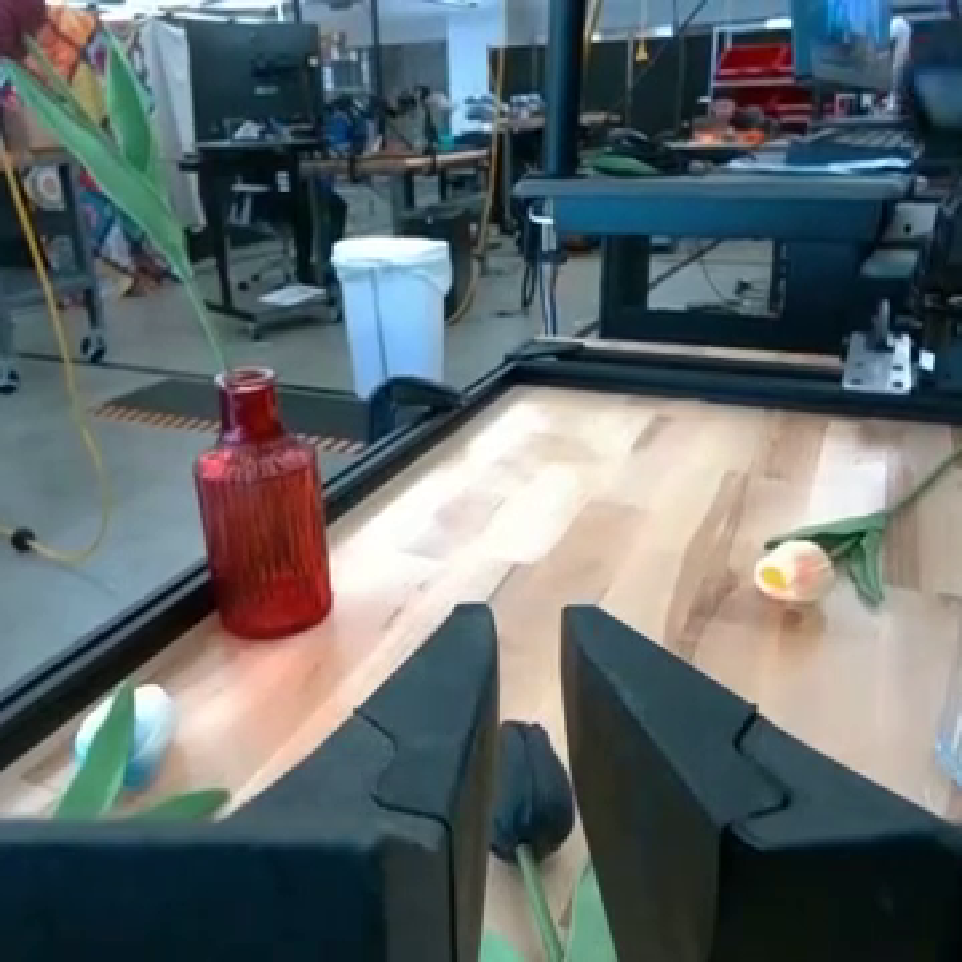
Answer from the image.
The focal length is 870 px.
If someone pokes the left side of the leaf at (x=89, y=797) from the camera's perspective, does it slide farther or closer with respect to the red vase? closer
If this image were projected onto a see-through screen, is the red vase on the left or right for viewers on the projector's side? left
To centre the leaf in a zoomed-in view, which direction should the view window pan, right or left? left
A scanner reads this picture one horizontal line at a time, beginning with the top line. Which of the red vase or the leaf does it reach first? the red vase
